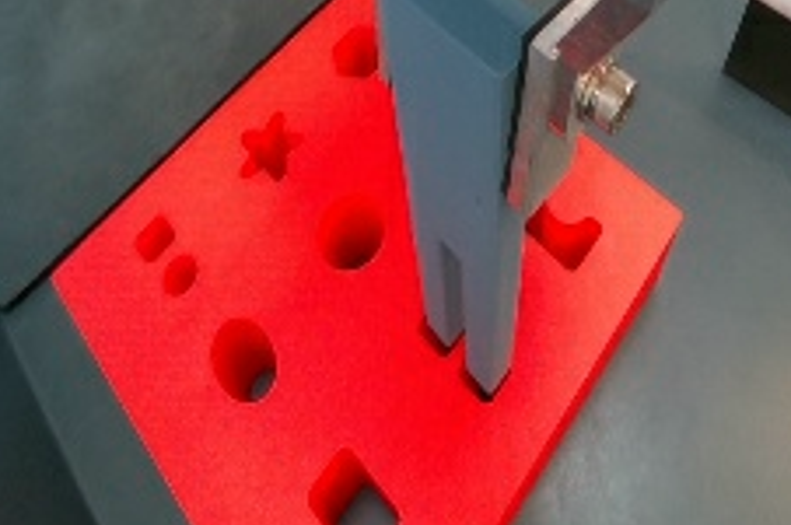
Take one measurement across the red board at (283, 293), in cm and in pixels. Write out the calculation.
True span ≈ 23.2 cm
Edge pixels: (141, 188), (533, 476)
Span in pixels = √((533 − 141)² + (476 − 188)²) = 486 px
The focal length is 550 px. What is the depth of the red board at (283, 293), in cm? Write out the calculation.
Distance from the camera = focal length × true span / span in pixels = 550 × 23.2 / 486 = 26.3 cm
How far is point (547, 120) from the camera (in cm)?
11.6
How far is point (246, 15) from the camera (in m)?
0.383
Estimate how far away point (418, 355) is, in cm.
24.7
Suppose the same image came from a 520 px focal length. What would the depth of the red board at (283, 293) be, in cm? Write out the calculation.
Distance from the camera = focal length × true span / span in pixels = 520 × 23.2 / 486 = 24.8 cm
